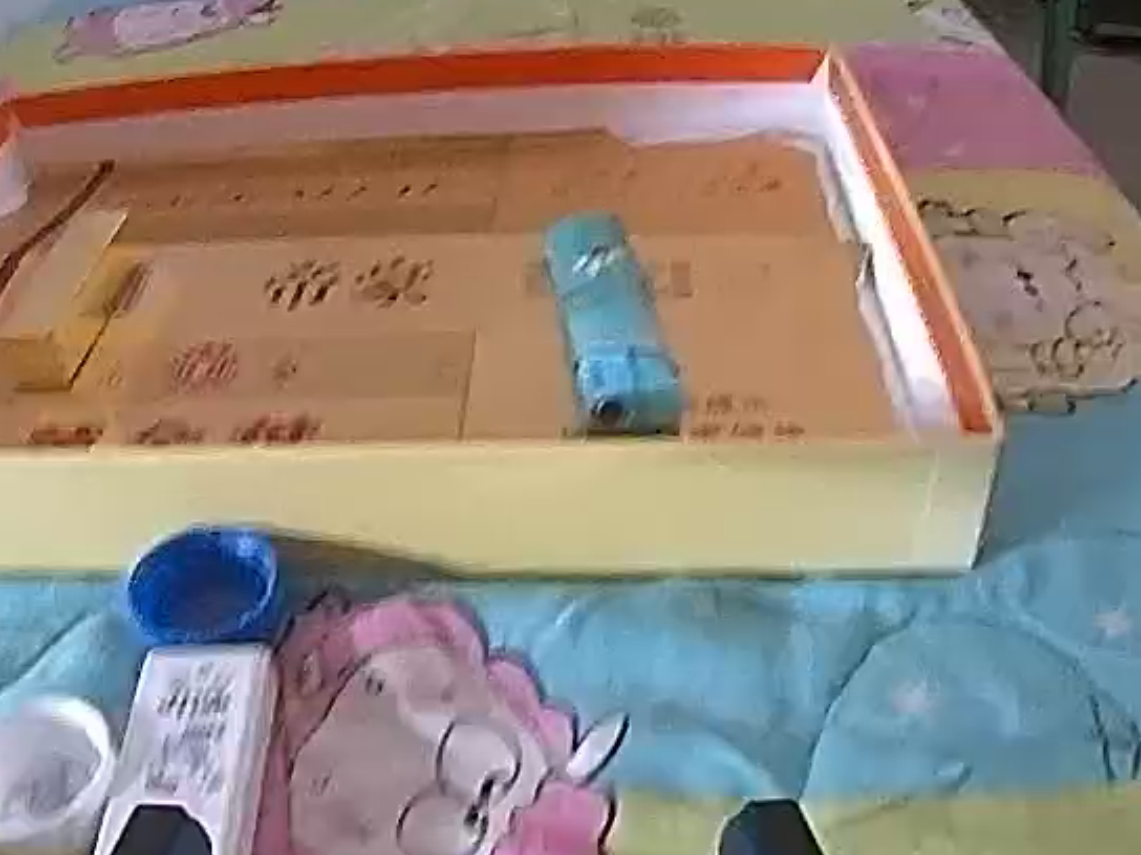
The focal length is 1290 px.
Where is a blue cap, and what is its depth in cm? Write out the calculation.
Position in the image: (202, 589)
Endpoints: (124, 591), (287, 584)
Span in pixels = √((287 − 124)² + (591 − 584)²) = 163 px
Physical span ≈ 3.3 cm
Depth = focal length × physical span ÷ span in pixels = 1290 × 3.3 ÷ 163 = 26.1 cm
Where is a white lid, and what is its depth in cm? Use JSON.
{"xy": [34, 768], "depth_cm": 22.3}
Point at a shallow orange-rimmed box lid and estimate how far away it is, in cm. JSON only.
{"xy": [328, 514], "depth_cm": 25.4}
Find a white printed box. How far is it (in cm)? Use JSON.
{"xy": [198, 747], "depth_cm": 22.0}
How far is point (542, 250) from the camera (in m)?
0.359
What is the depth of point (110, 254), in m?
0.352
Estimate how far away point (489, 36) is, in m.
0.531
